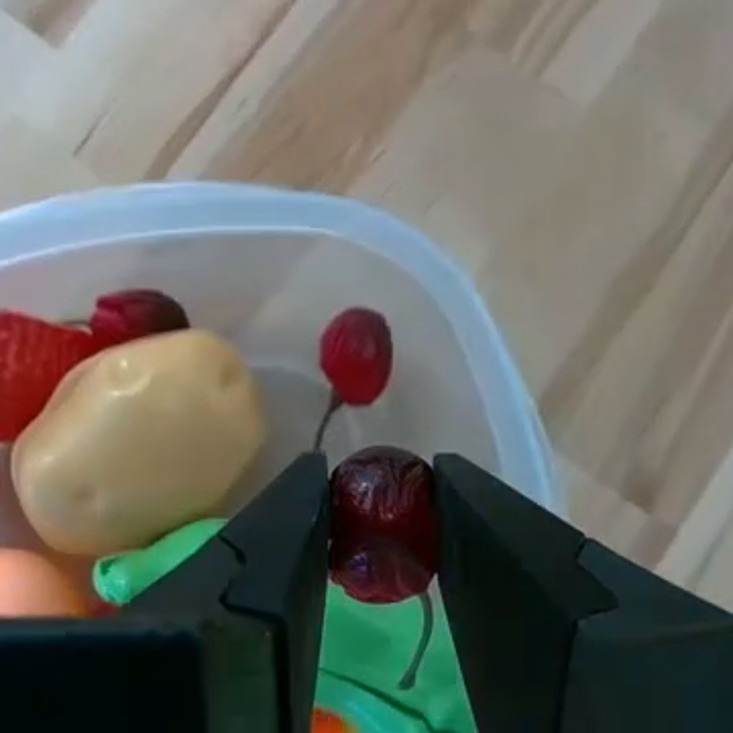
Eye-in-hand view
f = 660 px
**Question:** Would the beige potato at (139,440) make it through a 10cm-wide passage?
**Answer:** yes

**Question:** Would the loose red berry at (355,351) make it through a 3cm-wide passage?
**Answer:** yes

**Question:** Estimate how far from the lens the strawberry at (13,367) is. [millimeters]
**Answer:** ~147mm

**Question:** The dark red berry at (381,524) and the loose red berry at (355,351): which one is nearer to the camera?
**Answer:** the dark red berry

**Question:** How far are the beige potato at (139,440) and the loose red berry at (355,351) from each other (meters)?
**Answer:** ~0.054m

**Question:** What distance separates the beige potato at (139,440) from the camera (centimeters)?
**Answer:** ~13.8cm

